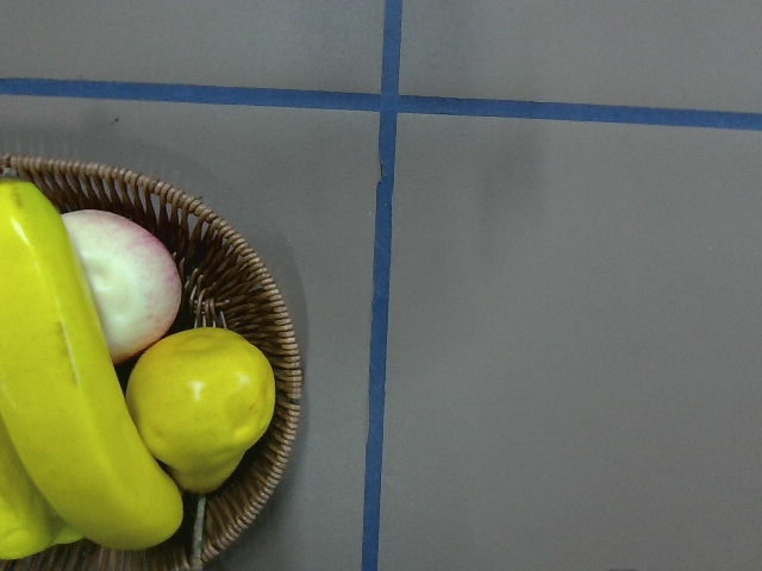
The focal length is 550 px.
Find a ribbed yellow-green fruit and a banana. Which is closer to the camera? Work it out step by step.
Ribbed yellow-green fruit: pixel (197, 399), depth ~ 24.9 cm
Banana: pixel (70, 394), depth ~ 21.4 cm
Comparison: 21.4 < 24.9
Closer to the camera: banana
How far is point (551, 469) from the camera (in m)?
0.35
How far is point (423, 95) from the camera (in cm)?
32.6
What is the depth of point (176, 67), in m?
0.32
